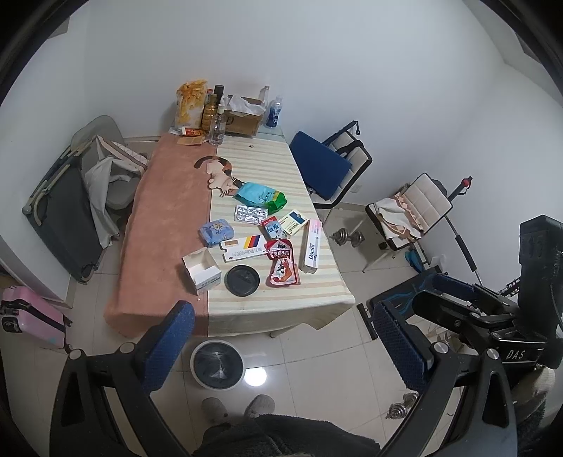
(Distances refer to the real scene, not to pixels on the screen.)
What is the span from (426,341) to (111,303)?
64.6 centimetres

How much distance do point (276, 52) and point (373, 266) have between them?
177.5 cm

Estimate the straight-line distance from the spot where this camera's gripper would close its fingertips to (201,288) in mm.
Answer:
421

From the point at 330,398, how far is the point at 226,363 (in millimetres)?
659

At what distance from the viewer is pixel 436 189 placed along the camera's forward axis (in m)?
1.407

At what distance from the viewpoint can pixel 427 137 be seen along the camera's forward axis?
4.668 ft

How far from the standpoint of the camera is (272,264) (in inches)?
25.30

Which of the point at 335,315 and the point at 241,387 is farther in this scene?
the point at 241,387

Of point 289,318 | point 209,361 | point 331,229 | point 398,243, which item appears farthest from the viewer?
point 331,229

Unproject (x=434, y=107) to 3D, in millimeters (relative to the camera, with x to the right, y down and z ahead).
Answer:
(1200, -1037, 1158)

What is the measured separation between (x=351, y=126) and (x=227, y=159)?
0.935 m

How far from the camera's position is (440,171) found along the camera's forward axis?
5.653ft

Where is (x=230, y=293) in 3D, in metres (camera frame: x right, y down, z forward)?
(-0.139, 0.146, 0.549)

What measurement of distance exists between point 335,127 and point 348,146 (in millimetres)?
176

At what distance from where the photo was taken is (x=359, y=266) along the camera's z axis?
5.693ft

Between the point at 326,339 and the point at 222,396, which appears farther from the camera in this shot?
the point at 326,339

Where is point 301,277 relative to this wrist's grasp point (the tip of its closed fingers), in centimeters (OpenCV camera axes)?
(5.4, 8.3, 51.4)

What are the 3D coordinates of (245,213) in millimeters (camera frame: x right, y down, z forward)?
(-127, -84, 724)

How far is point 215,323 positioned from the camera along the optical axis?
55.5 centimetres

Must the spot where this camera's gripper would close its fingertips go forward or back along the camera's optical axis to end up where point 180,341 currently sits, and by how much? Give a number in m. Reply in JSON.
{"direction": "back", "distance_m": 0.043}

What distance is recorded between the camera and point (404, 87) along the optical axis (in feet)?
3.418

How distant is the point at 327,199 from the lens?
138.5cm

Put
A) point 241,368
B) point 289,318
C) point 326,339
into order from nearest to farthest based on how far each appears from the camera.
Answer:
point 289,318 → point 241,368 → point 326,339

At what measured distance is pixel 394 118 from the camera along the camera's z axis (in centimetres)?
127.2

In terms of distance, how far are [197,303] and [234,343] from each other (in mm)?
714

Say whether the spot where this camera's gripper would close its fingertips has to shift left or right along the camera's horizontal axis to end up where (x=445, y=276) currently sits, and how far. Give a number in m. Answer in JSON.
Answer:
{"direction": "right", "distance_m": 0.178}

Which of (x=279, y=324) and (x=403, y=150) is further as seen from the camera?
(x=403, y=150)
